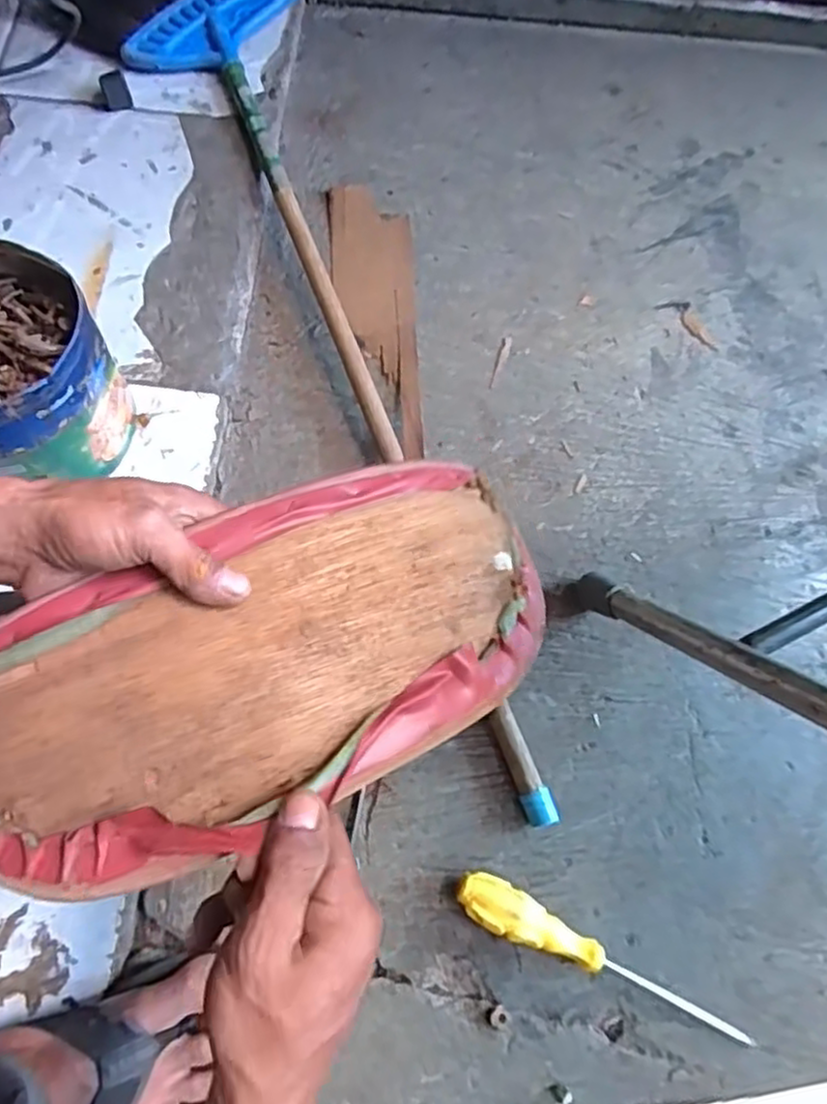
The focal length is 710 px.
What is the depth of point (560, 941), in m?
0.484
